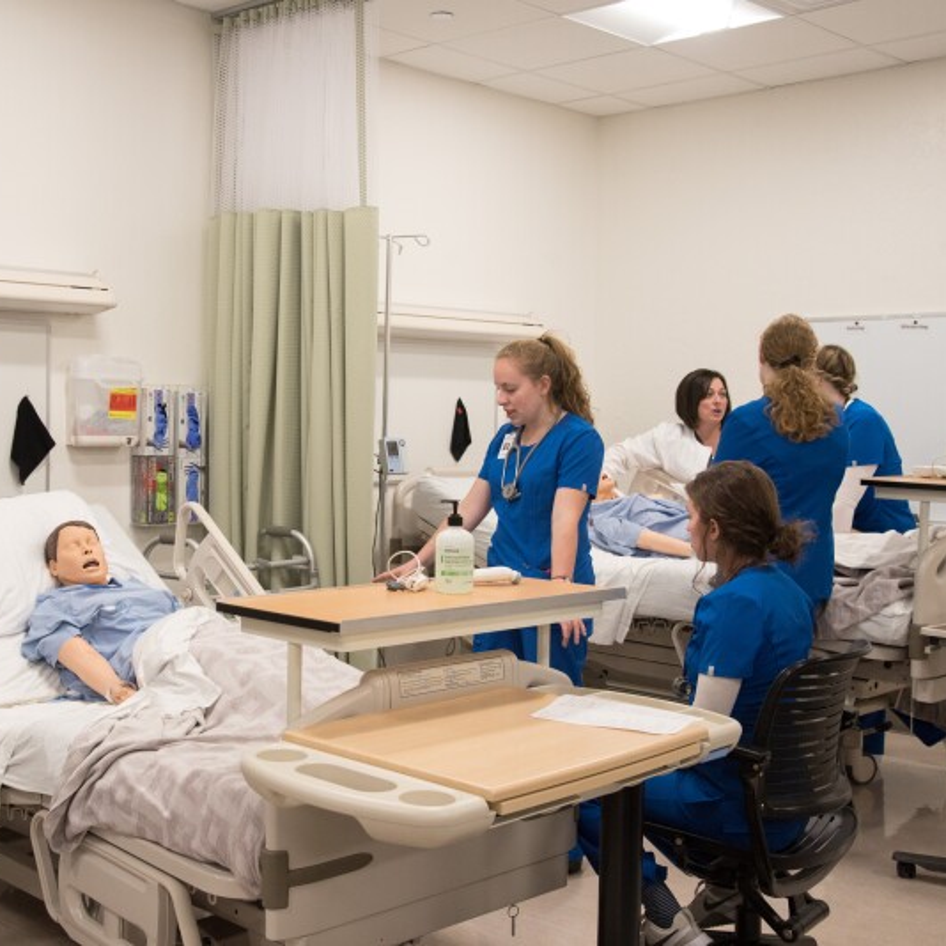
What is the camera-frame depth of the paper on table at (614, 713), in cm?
232.2
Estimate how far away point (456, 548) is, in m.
2.479
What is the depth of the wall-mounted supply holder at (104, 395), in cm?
440.2
